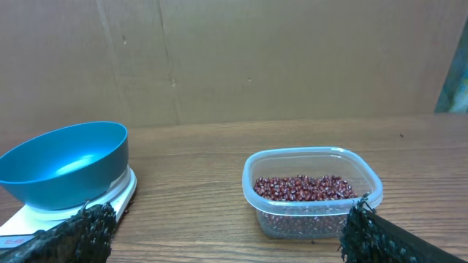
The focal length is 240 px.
Input: If this photo were printed as a transparency, would the white scale near (33, 219) appear on the left or right when viewed face-up?
Output: Left.
Input: Is a right pan the correct fix for the white scale near (33, 219) being off-centre?
Output: No.
